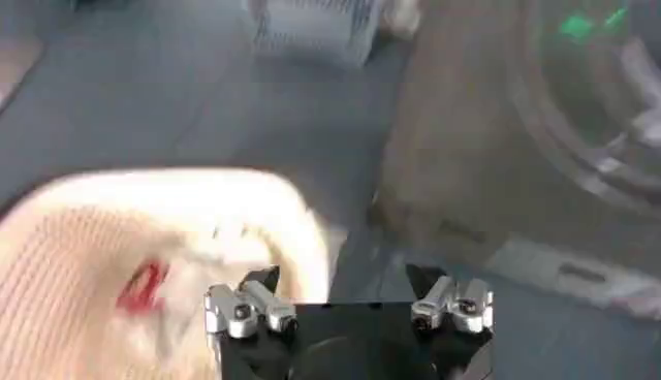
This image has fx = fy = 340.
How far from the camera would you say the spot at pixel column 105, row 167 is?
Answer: 778 millimeters
